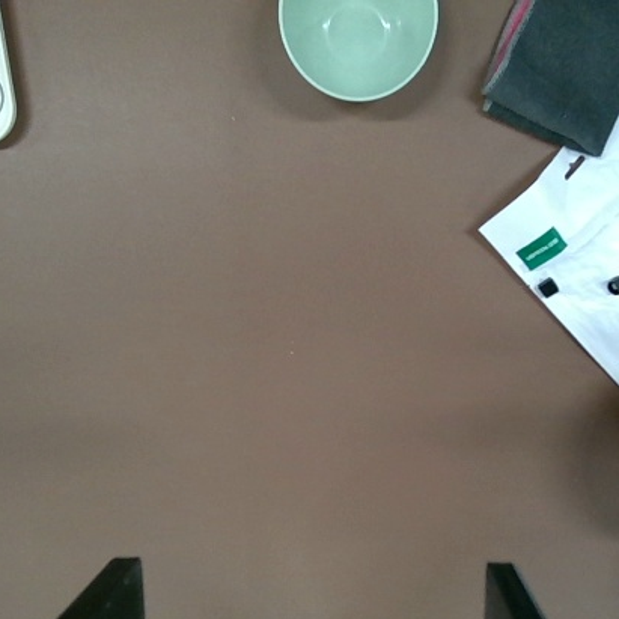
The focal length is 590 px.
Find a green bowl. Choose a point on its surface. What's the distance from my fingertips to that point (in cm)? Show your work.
Where the fingertips would meet: pixel (319, 576), depth ≈ 16.4 cm
Green bowl: pixel (360, 44), depth ≈ 47.8 cm
Forward = object depth − fingertip depth = 47.8 − 16.4 = 31.4 cm
Right of the fingertips ≈ 1.3 cm
Down from the fingertips ≈ -32.3 cm
Straight-line distance = √(forward² + right² + down²) = √(31.4² + 1.3² + (-32.3)²) = 45.1 cm
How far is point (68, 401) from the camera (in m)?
0.56
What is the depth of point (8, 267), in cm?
52.8
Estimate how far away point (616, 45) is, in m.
0.48
